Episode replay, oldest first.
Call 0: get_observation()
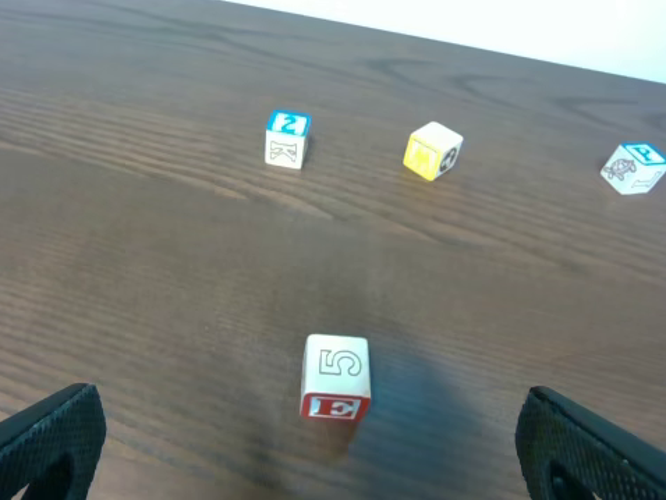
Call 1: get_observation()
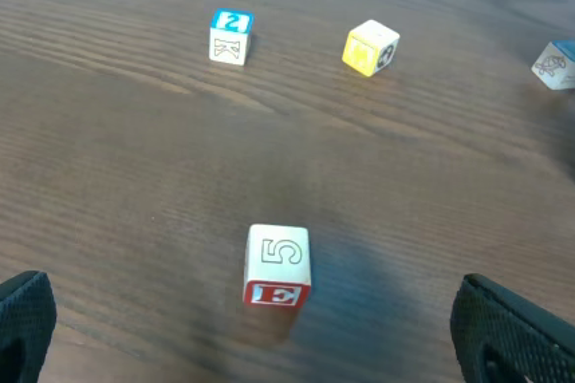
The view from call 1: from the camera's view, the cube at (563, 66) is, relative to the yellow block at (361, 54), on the right.
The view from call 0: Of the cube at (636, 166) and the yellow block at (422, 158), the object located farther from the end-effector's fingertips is the cube.
